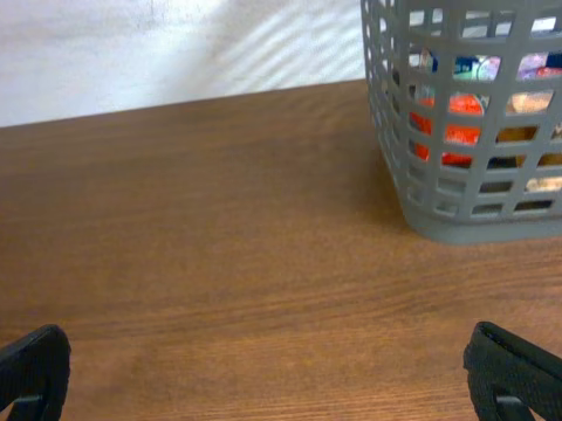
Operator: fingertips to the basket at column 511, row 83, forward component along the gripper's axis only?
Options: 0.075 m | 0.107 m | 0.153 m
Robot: 0.153 m
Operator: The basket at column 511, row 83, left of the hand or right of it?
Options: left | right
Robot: right
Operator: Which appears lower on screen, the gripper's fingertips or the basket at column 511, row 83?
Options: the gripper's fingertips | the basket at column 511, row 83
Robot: the gripper's fingertips
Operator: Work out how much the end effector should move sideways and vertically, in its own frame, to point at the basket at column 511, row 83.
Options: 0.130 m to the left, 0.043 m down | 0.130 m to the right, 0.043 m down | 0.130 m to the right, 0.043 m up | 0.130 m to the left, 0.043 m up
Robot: 0.130 m to the right, 0.043 m up
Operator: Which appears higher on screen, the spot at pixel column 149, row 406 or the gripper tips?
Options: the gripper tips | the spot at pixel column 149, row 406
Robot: the gripper tips
